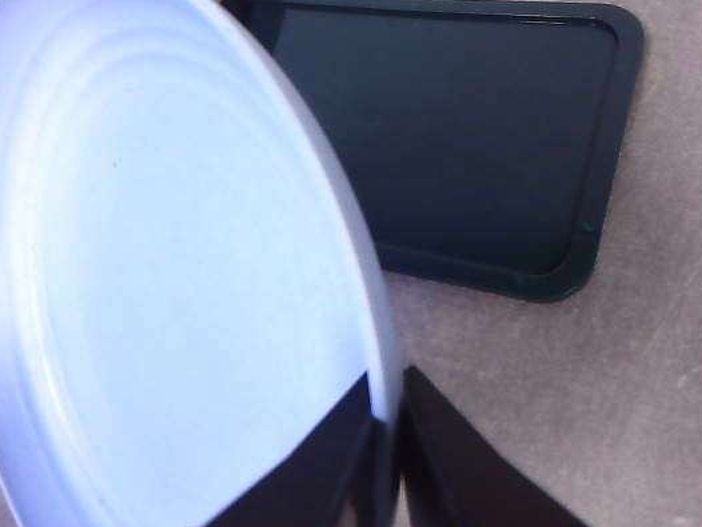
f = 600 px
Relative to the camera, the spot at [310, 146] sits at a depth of 9.8 cm.
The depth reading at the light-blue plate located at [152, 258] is 18.1 cm.
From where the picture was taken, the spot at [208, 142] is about 15.2 cm away.
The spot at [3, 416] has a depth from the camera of 22.4 cm.
